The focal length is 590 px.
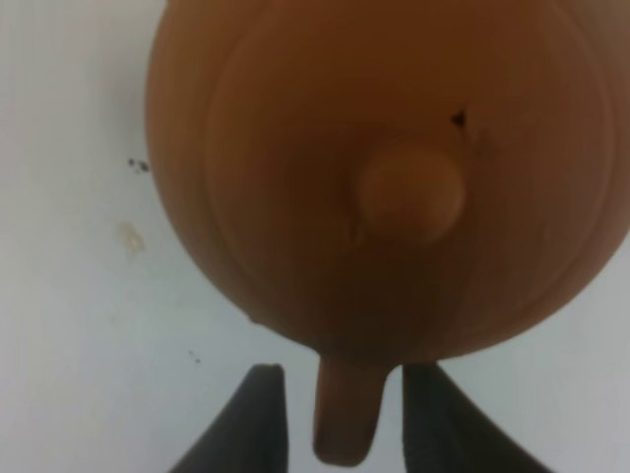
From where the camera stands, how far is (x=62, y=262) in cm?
16.1

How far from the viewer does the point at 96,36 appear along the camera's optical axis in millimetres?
138

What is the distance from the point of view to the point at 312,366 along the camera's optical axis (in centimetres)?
16.1

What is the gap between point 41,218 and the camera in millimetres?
157

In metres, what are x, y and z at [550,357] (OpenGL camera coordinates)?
(0.059, -0.029, -0.150)

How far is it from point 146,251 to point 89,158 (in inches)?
1.07

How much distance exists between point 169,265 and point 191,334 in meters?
0.021

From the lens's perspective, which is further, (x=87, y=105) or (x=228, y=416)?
(x=87, y=105)

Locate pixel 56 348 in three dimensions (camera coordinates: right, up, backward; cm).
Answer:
(-7.4, -3.1, -17.2)

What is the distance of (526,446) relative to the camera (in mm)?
161

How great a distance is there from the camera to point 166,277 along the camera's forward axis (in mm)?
158

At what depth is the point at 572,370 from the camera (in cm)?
15.0

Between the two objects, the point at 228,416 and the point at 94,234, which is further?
the point at 94,234

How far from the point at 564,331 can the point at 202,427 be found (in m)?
0.103

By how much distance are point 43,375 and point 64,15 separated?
0.334 ft

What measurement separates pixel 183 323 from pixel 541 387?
0.096 m

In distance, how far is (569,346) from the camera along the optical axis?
148 millimetres

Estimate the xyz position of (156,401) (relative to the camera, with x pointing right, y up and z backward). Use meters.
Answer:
(-0.046, -0.047, -0.174)

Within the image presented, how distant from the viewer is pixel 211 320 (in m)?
0.161

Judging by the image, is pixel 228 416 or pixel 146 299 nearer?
pixel 228 416

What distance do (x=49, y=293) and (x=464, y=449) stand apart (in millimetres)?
126
